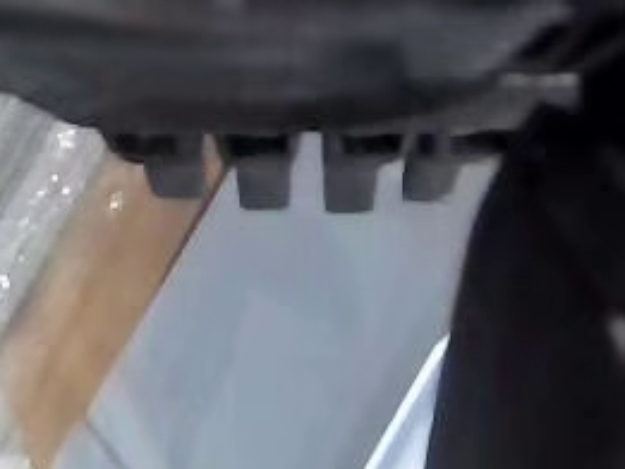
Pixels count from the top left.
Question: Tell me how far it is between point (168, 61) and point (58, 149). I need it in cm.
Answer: Approx. 74.2 cm.

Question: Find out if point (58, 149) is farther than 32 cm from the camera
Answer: Yes.

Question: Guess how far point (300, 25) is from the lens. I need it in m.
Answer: Approx. 0.049 m.

